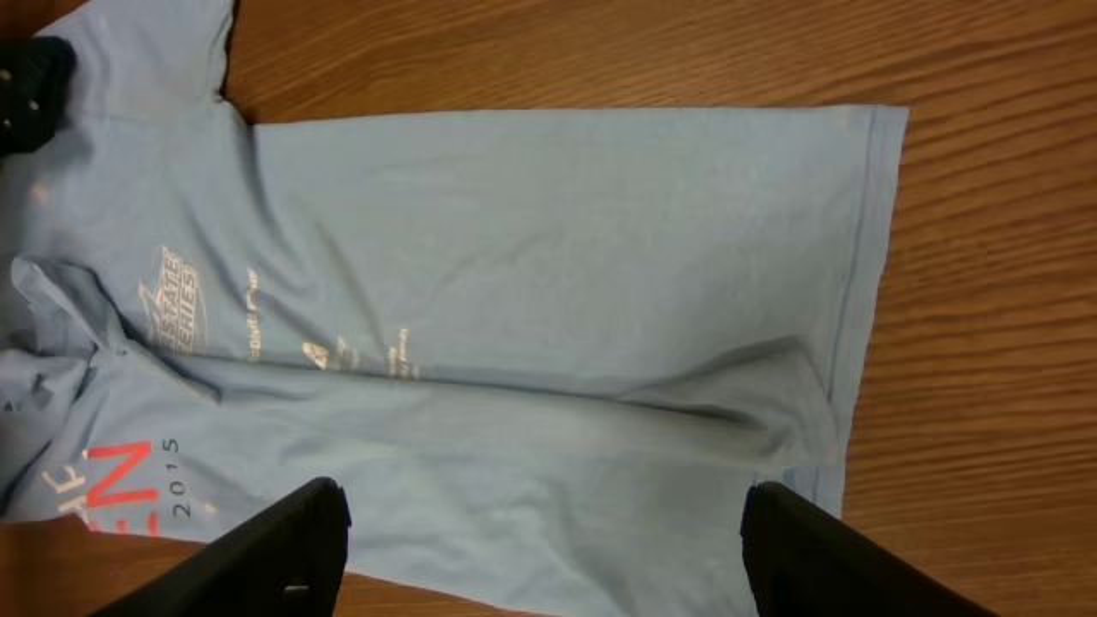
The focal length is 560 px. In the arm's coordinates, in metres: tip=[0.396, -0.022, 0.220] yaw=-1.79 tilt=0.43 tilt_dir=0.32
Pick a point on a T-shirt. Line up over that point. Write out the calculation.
T-shirt: pixel (508, 316)
Where the gripper would land: (637, 345)
Gap right in the picture: about -0.077 m
Gap up in the picture: about 0.015 m
Picture right, in the arm's axes = (cos(yaw), sin(yaw)) = (cos(-1.79), sin(-1.79)) = (-0.217, -0.976)
Picture up, in the arm's axes = (-sin(yaw), cos(yaw)) = (0.976, -0.217)
Move = gap right * picture right + gap up * picture up = -0.077 * (-0.217, -0.976) + 0.015 * (0.976, -0.217) = (0.031, 0.072) m
New position = tip + move = (0.396, -0.022) + (0.031, 0.072) = (0.427, 0.050) m
Length of the move = sqrt(0.031^2 + 0.072^2) = 0.078 m
Lined up to begin with (within 0.02 m)? 0.078 >= 0.02, so no
